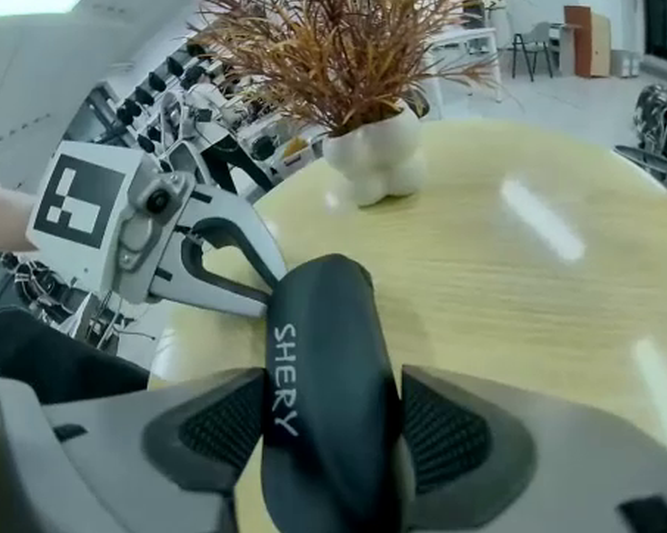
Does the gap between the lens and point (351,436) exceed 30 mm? yes
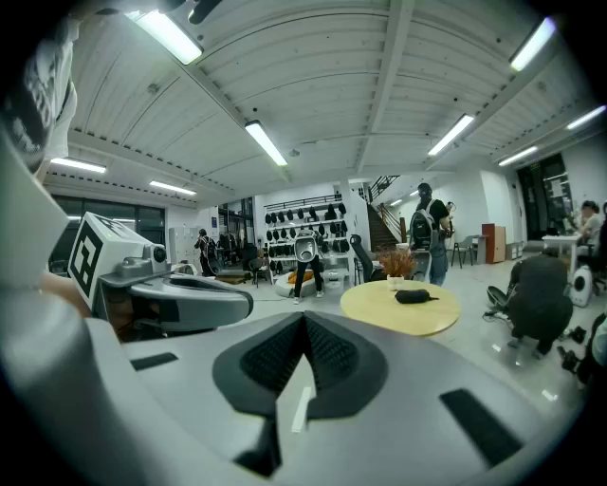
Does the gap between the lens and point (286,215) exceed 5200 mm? no
